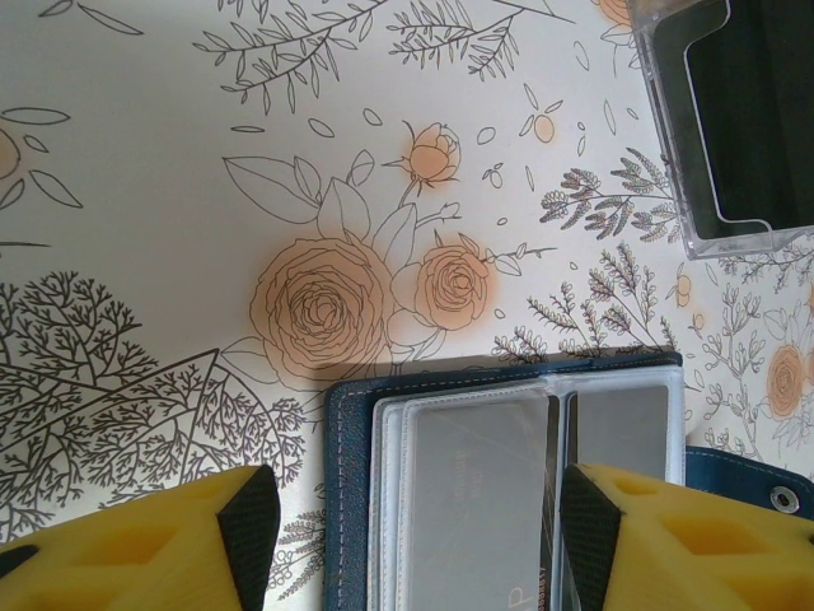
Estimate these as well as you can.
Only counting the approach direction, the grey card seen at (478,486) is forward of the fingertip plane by 3.8 cm.
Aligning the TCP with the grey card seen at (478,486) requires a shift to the right.
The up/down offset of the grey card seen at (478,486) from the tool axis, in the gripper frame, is 3.9 cm down.
